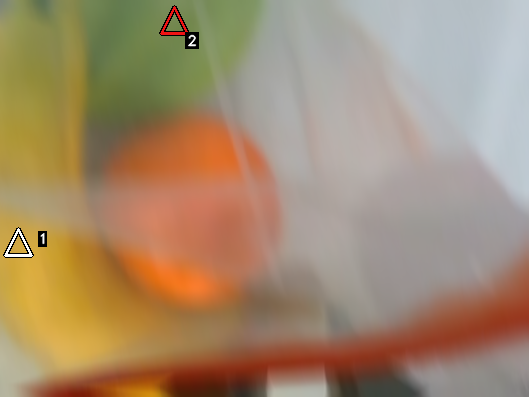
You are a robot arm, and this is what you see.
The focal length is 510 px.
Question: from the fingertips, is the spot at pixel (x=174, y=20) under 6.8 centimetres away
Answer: No.

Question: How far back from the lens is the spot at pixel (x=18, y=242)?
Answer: About 22.2 centimetres.

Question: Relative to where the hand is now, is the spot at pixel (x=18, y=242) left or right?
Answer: Left.

